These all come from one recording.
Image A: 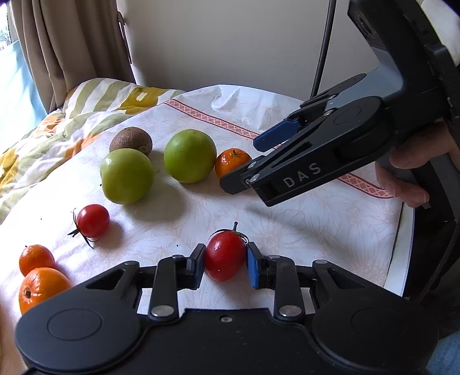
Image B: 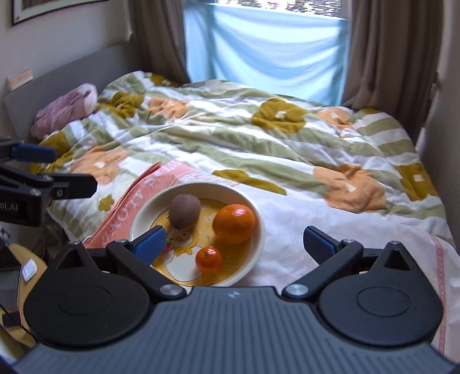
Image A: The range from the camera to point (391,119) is 8.3cm.
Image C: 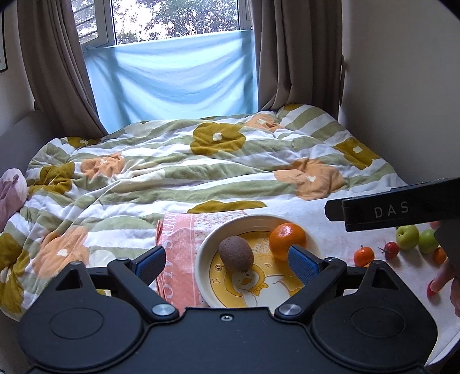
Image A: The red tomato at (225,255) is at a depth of 12.9cm.
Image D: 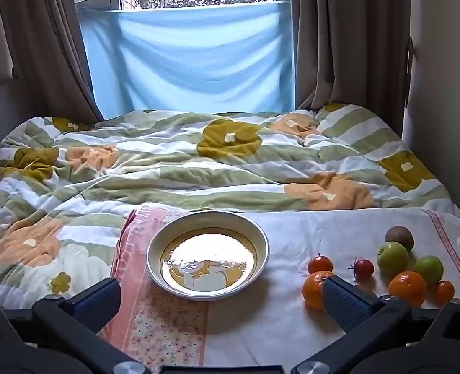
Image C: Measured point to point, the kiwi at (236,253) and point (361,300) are 25.6cm apart.
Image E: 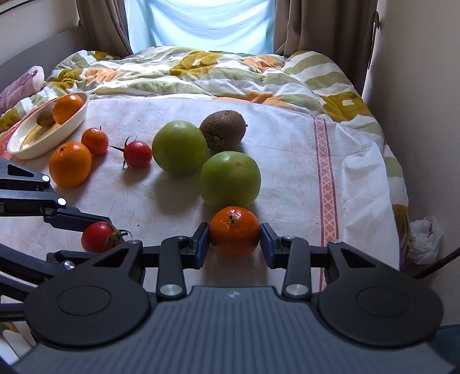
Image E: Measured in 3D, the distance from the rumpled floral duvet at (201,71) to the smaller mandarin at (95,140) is 73.4cm.
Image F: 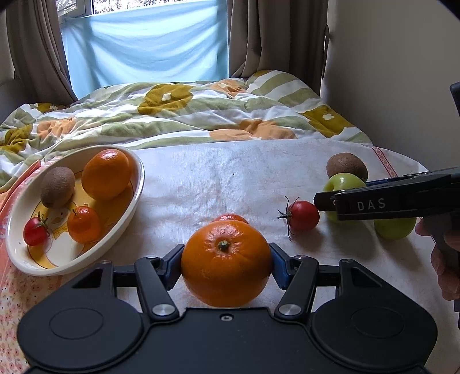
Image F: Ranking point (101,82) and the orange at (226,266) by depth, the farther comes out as point (101,82).
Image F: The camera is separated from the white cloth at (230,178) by 26.0cm.
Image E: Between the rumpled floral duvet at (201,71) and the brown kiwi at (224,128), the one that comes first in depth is the brown kiwi.
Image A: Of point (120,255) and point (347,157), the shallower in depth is point (347,157).
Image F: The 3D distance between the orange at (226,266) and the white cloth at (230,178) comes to 16.3cm.
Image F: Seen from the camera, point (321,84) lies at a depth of 119.0cm.
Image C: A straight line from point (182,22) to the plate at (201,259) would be 147.2cm long.
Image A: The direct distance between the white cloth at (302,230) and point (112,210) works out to 18.4cm.
